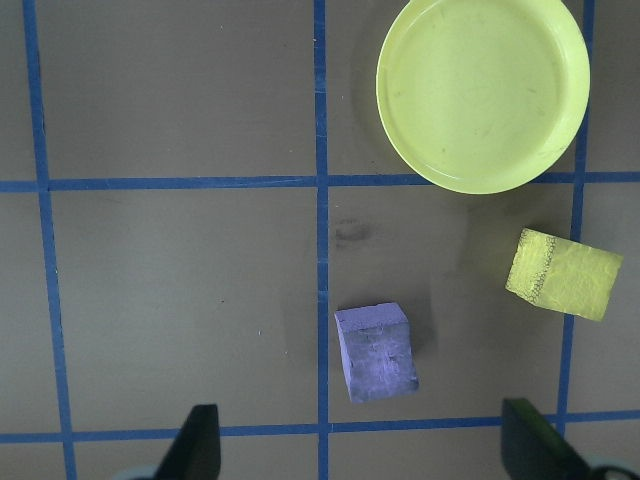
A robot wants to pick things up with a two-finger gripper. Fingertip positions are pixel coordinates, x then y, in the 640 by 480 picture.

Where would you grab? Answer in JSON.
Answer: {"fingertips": [[333, 355], [417, 341]]}

